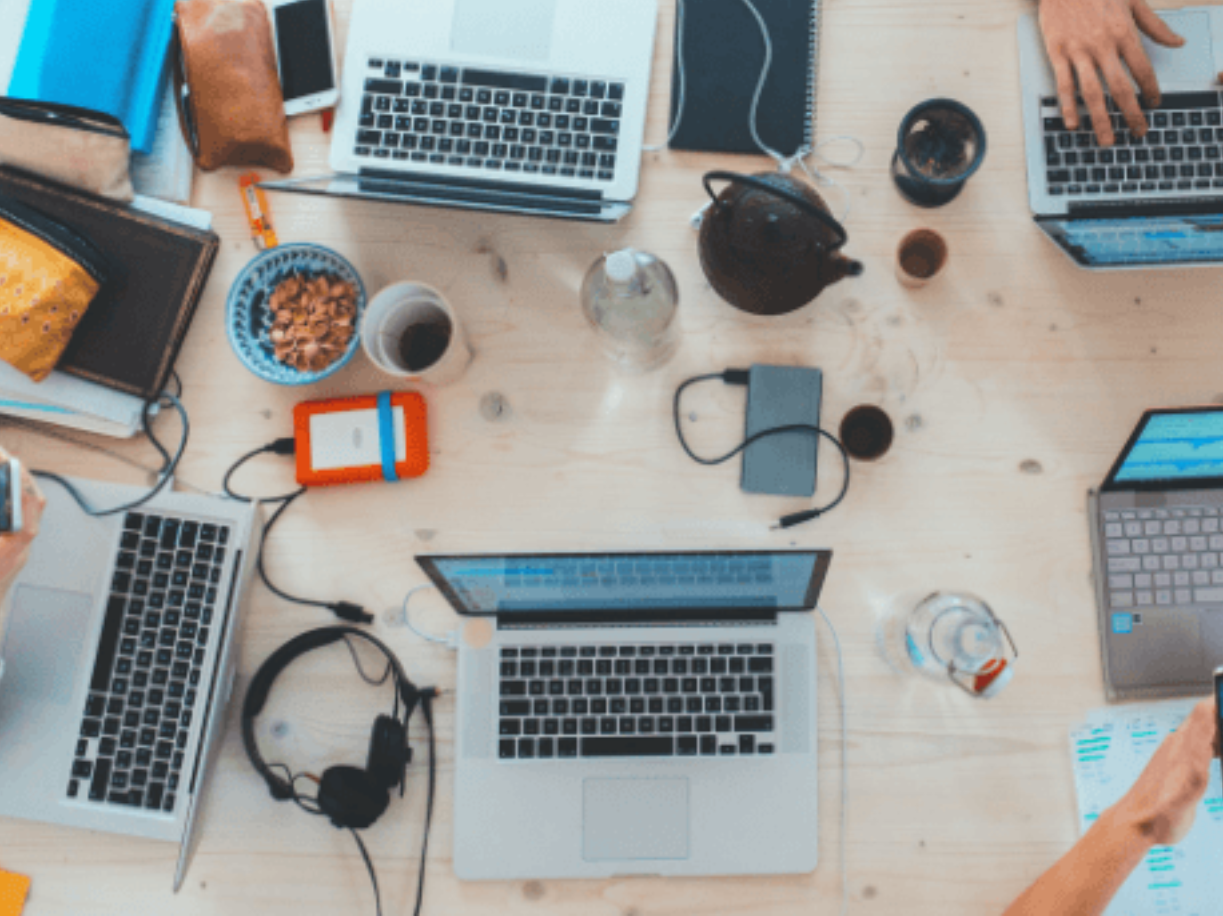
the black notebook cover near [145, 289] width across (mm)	209
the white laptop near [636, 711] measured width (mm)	341
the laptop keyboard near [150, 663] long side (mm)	274
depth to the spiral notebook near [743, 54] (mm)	1122
